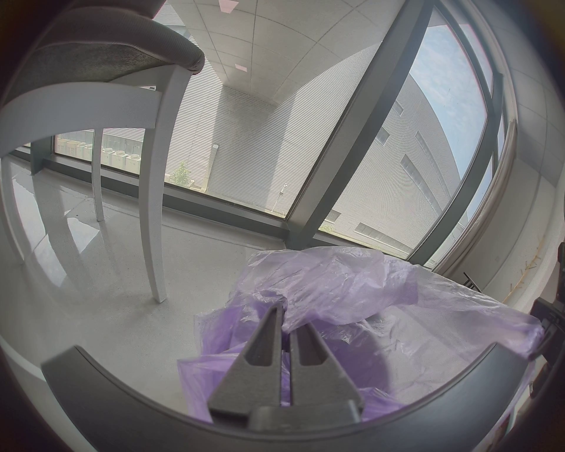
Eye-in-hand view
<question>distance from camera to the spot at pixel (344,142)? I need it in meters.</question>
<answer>From the lens, the spot at pixel (344,142) is about 0.462 meters away.</answer>
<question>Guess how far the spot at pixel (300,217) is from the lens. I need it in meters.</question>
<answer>Along the camera's viewing axis, the spot at pixel (300,217) is 0.607 meters out.</answer>
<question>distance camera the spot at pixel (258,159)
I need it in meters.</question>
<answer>From where the picture was taken, the spot at pixel (258,159) is about 0.560 meters away.</answer>
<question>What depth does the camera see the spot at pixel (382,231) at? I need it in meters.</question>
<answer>In camera coordinates, the spot at pixel (382,231) has a depth of 0.938 meters.</answer>
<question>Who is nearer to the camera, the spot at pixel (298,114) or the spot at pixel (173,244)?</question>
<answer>Comparing how far the spot at pixel (298,114) and the spot at pixel (173,244) are from the camera, the nearer is the spot at pixel (173,244).</answer>
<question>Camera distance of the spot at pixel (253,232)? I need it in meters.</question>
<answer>The camera is separated from the spot at pixel (253,232) by 0.658 meters.</answer>
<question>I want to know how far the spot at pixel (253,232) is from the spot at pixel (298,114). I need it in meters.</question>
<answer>The spot at pixel (253,232) and the spot at pixel (298,114) sit about 0.511 meters from each other.</answer>
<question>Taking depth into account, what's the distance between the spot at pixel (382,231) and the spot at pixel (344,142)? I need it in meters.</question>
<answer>The spot at pixel (382,231) and the spot at pixel (344,142) sit about 0.746 meters from each other.</answer>
